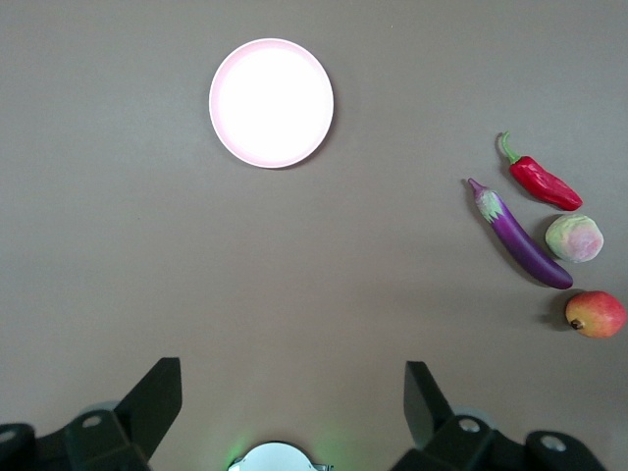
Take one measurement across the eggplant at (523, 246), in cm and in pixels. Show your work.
Real span ≈ 23.0 cm
Endpoints: (472, 188), (561, 289)
Apparent span = √((561 - 472)² + (289 - 188)²) = 135 px
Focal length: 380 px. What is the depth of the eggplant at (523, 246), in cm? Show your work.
Depth = focal length · real span / apparent span = 380 · 23.0 / 135 = 64.7 cm
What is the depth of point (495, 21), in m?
0.596
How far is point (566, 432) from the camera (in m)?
0.698
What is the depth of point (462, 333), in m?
0.677
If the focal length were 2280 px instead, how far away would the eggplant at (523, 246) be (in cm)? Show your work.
Depth = focal length · real span / apparent span = 2280 · 23.0 / 135 = 388.4 cm
